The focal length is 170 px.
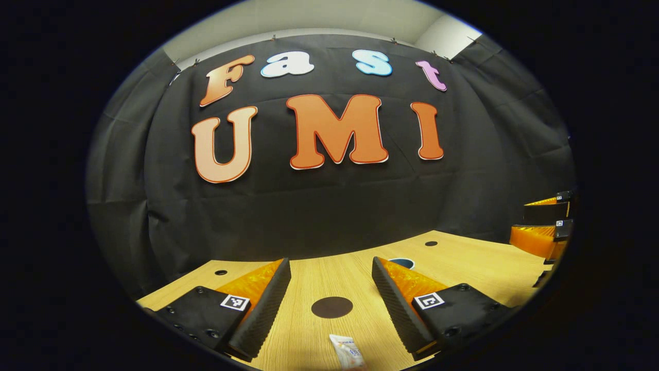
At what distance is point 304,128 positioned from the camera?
51.9 centimetres

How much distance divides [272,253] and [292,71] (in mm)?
798

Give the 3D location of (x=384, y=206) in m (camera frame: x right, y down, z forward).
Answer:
(0.205, 0.068, 0.601)

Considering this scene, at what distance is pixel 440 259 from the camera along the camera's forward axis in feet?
1.24

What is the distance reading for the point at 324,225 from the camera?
0.58m

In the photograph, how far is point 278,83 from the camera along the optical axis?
0.47 m

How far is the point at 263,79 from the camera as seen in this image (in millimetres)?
463

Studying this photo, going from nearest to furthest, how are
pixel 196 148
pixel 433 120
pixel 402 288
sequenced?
pixel 402 288, pixel 196 148, pixel 433 120

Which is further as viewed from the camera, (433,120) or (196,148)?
(433,120)

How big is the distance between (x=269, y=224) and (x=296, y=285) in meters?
0.26

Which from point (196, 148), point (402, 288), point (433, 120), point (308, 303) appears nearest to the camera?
point (402, 288)

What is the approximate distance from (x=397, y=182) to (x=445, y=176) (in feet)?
0.89

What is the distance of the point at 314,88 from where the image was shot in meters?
0.50

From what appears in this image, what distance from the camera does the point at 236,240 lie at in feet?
1.76

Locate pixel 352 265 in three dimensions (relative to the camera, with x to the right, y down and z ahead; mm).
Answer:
(74, 279, 487)

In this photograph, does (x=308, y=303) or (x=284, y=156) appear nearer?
(x=308, y=303)

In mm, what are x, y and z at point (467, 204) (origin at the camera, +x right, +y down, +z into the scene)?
(727, 86, 651)

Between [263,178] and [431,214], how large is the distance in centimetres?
70.4

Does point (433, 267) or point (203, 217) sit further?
point (203, 217)

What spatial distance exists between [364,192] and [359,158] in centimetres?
13.8

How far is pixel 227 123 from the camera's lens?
47.1 centimetres

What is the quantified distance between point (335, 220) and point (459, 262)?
0.45 meters

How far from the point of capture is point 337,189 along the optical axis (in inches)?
22.36
